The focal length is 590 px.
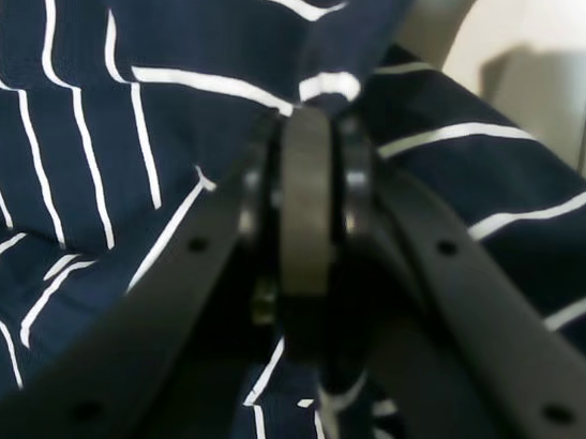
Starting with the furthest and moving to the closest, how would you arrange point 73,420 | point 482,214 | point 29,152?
point 29,152 > point 482,214 > point 73,420

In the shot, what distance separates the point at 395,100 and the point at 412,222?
59mm

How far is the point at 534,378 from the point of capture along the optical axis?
61 millimetres

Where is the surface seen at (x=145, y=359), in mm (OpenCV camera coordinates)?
(-16, 15, 66)

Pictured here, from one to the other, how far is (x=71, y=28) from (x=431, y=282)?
162mm

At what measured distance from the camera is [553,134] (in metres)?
0.15

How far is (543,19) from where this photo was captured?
0.15m

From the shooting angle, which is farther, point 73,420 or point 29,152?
point 29,152

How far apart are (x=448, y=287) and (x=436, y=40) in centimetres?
10.4

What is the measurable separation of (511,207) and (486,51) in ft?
0.17

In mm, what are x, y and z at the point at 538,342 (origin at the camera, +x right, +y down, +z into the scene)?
(28, 14, 66)

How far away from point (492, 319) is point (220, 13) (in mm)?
108

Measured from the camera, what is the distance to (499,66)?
0.15 m

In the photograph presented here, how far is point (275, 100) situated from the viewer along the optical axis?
0.15 metres

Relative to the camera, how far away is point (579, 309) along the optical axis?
0.12 metres

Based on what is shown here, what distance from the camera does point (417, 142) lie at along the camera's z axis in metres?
0.13

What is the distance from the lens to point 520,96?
0.15 metres

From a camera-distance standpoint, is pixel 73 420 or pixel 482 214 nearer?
pixel 73 420

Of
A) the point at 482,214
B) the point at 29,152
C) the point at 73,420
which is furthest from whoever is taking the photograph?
the point at 29,152

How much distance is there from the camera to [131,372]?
0.07 metres

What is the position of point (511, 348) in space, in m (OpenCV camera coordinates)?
(0.025, 0.014, 0.065)
